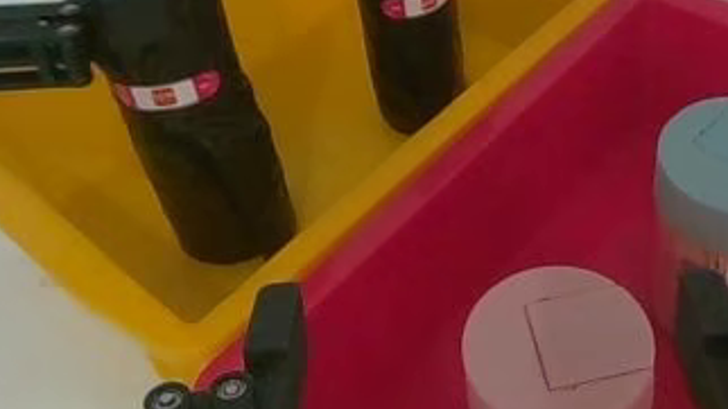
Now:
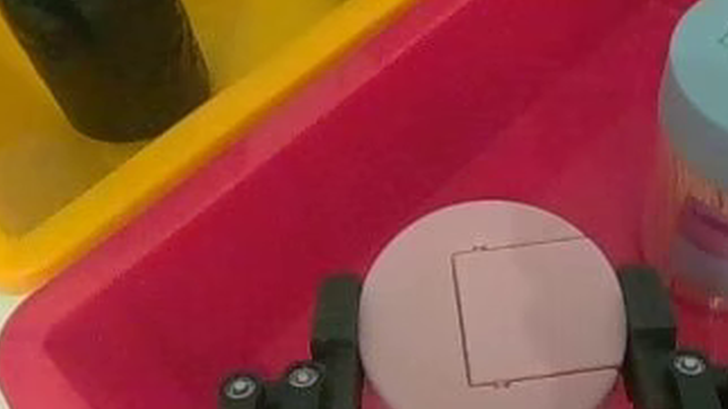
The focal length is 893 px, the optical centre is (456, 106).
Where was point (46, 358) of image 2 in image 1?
hidden
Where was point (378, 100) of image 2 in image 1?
[443, 208]
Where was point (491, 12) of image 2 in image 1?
[521, 136]
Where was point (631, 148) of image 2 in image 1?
[638, 237]
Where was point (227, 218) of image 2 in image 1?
[341, 300]
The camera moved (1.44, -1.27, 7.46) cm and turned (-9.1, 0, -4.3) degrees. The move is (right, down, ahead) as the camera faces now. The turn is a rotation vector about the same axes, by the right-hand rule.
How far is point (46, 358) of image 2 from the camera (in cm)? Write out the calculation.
Match in image 1: hidden, so can't triangulate
Estimated depth ≈ 17.3 cm
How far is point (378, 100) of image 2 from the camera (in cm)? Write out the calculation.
Match in image 1: (443, 208)
Lens distortion: small
With the camera's turn undone = (443, 208) rotated by (9.1, 0, 4.3) degrees = (441, 65)
Parallax in x = 441 - 378 = 63 px
Pixels from centre = 441 - 456 = -15 px
Depth = (focal length × move right - pixels from centre × move ahead) / parallax = (893 × 1.44 - (-15) × 7.46) / 63 = (1285.92 - (-111.9)) / 63 = 1397.82 / 63 = 22.2 cm
